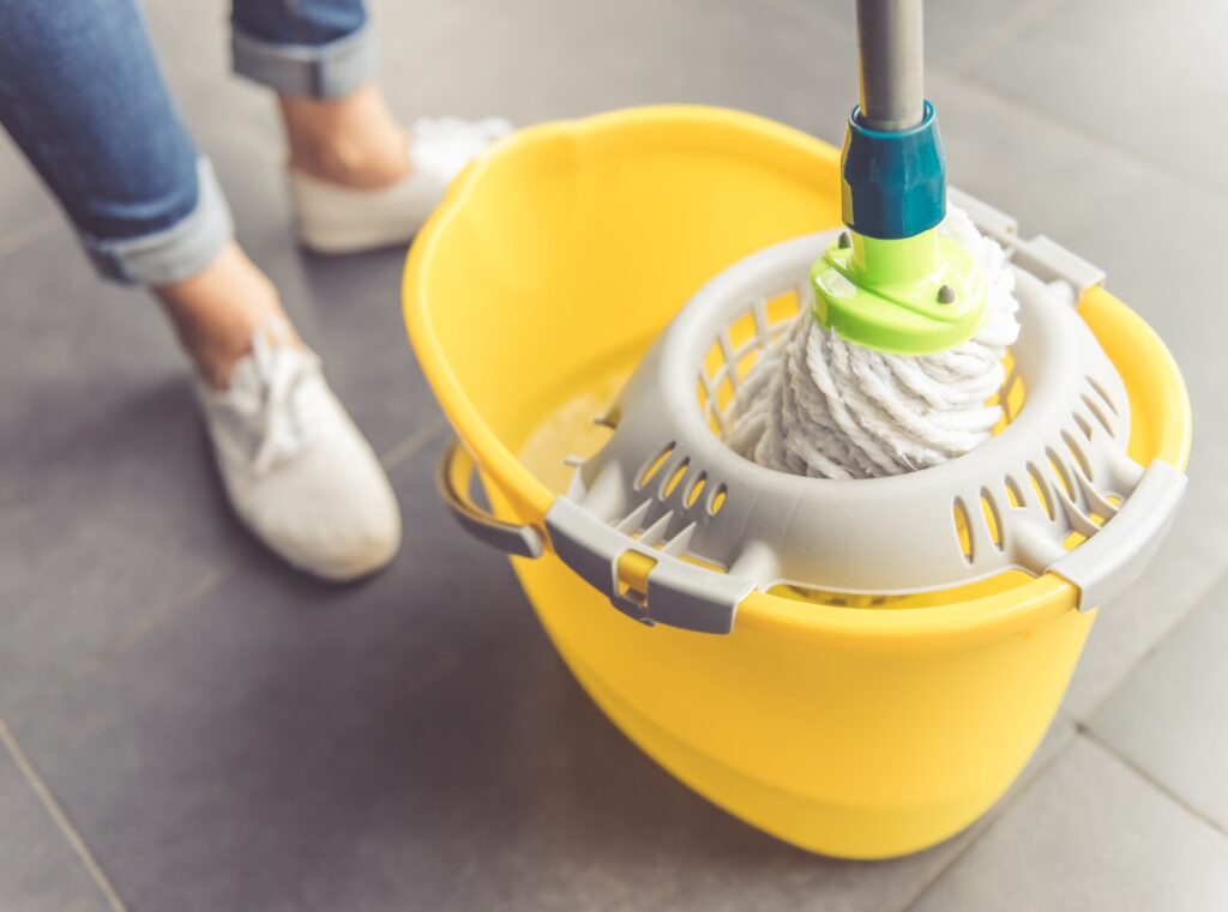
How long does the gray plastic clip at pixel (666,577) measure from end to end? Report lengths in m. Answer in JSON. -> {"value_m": 0.088}
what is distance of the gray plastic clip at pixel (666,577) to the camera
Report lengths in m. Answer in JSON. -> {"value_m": 0.788}
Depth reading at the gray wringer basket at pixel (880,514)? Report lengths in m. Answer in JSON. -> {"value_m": 0.800}
